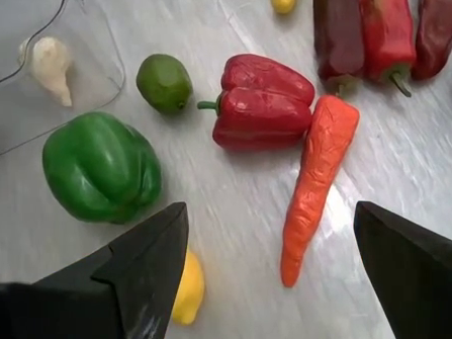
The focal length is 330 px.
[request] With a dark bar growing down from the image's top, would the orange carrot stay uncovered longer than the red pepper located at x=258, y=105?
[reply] Yes
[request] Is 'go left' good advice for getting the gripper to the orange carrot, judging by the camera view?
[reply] No
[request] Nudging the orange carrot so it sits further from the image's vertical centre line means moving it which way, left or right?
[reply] Right
